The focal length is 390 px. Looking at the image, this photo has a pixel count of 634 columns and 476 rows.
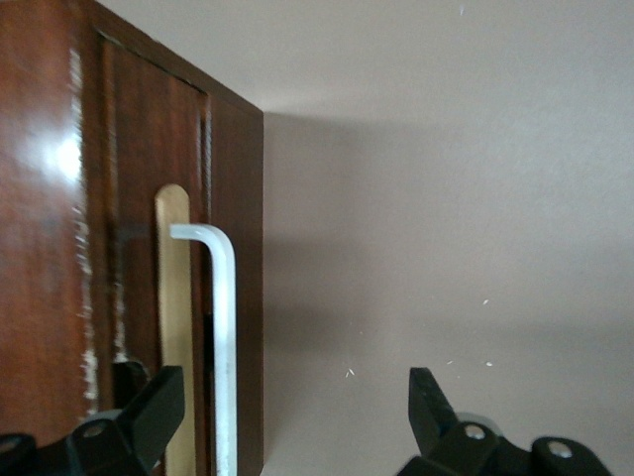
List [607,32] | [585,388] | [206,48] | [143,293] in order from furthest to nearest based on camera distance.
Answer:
1. [206,48]
2. [585,388]
3. [607,32]
4. [143,293]

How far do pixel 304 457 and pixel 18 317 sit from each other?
0.981 ft

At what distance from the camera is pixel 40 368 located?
0.516 ft

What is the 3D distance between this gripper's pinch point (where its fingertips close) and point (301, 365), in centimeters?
20.4

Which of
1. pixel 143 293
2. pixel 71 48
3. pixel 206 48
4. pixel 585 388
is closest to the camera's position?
pixel 71 48

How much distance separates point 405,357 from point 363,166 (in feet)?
0.564

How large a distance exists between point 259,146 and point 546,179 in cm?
23.6

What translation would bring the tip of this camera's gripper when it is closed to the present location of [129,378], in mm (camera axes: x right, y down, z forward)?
(-79, 2, 15)

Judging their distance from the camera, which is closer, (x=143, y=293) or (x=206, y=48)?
(x=143, y=293)

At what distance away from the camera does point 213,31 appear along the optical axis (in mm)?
343

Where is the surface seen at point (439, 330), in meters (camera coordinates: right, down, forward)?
(0.103, 0.076, 0.330)

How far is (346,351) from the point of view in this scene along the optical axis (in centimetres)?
35.0

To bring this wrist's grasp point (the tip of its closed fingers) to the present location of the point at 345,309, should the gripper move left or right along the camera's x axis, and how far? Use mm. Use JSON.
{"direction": "right", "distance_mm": 33}

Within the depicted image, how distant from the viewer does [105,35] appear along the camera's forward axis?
15.6cm

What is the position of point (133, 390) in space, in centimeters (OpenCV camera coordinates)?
(-8.9, 7.1, 18.2)

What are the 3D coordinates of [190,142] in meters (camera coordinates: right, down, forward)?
(-0.075, -0.058, 0.222)

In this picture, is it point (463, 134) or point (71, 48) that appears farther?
point (463, 134)

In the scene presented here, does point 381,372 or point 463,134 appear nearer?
point 463,134

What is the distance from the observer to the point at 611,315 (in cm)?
30.1

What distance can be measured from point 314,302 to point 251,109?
17.6 centimetres

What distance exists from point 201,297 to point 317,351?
0.155 m

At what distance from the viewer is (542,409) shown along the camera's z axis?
319mm

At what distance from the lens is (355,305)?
0.344 metres

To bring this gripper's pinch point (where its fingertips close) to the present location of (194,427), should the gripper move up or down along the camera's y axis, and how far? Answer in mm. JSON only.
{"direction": "down", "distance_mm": 51}

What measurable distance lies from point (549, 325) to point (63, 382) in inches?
13.04

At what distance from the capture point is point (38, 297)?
154 mm

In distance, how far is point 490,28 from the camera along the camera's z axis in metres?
0.298
